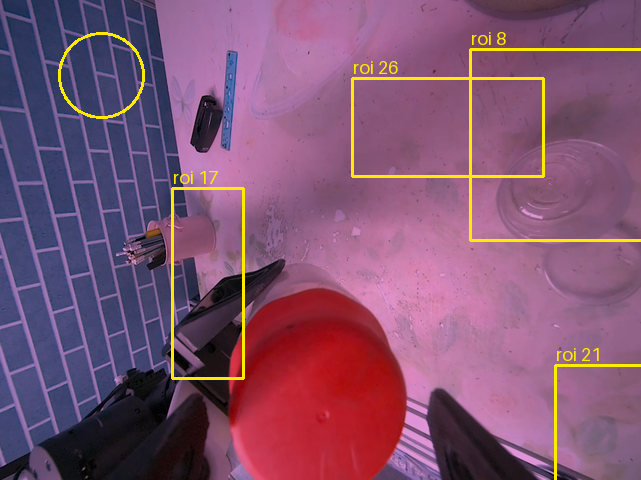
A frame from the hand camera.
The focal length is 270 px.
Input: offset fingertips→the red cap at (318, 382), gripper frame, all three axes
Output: right 2 mm, up 11 mm and back 1 mm
